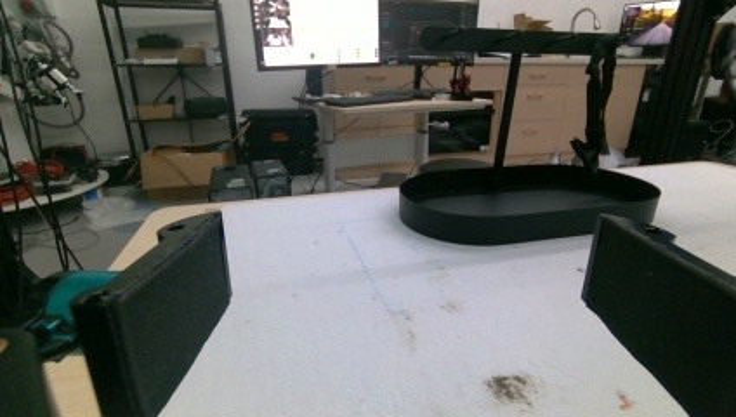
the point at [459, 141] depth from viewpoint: 2.95 m
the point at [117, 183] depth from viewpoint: 2.74 m
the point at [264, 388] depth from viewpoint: 0.20 m
